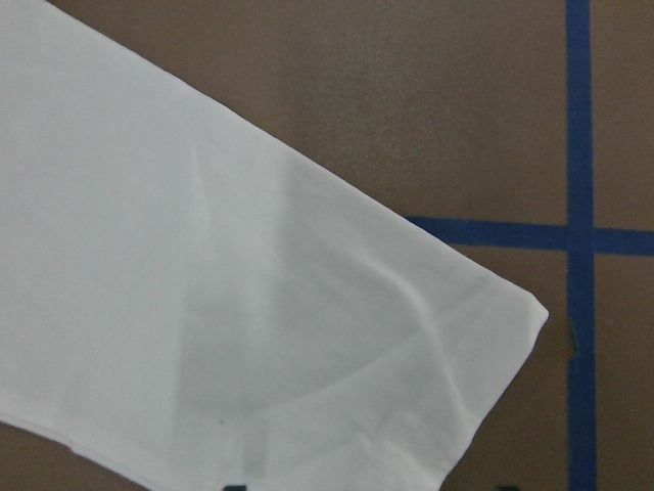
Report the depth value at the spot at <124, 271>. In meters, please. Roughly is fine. 0.19m
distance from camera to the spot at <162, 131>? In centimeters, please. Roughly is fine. 20cm
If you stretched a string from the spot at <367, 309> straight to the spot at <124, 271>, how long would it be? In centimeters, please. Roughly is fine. 10cm
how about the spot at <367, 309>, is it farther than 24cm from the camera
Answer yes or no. no
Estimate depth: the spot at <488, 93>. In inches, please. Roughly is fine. 8in
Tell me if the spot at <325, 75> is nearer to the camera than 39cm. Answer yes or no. yes
